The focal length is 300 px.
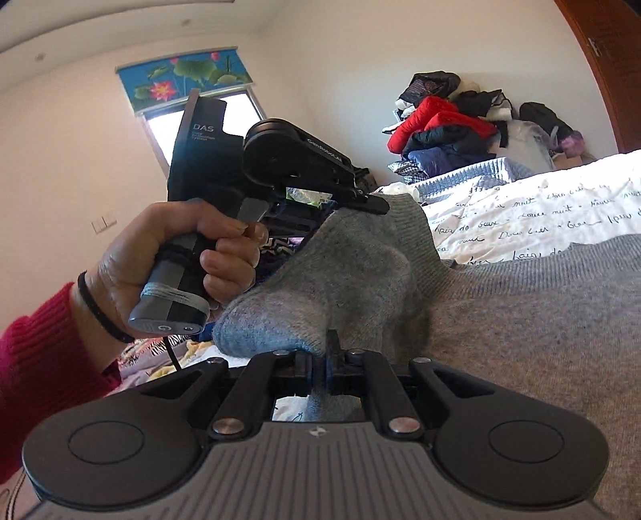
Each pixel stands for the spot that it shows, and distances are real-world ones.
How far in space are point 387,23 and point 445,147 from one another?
1.408 metres

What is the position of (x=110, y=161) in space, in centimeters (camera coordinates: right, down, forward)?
(-145.8, -75.1, 165.9)

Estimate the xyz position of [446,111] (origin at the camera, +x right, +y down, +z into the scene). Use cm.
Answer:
(75.0, -90.2, 145.4)

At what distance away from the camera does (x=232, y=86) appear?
235.0cm

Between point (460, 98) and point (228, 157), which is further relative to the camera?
point (460, 98)

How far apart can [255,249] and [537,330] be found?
22.2 cm

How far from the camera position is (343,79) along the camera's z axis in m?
2.409

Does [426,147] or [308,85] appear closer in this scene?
[426,147]

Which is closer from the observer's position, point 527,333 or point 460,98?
point 527,333

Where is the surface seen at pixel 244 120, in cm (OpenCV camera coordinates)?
(-65.6, -133.0, 244.2)

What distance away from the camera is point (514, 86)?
1.525m

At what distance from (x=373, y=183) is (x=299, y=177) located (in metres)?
2.664

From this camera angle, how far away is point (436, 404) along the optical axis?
0.065 m

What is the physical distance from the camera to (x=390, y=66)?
2.071 meters

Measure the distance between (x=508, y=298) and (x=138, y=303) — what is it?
303 millimetres

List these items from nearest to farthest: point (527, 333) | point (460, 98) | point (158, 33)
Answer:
1. point (527, 333)
2. point (460, 98)
3. point (158, 33)

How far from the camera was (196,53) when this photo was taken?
6.920 feet

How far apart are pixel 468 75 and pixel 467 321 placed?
233.7 centimetres

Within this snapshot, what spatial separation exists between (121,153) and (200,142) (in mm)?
2144

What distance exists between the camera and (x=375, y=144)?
259.5 centimetres

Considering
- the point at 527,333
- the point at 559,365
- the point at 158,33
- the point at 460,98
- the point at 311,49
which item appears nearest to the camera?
the point at 559,365

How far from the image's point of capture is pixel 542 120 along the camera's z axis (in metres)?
1.367

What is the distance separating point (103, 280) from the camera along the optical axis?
16.7 cm
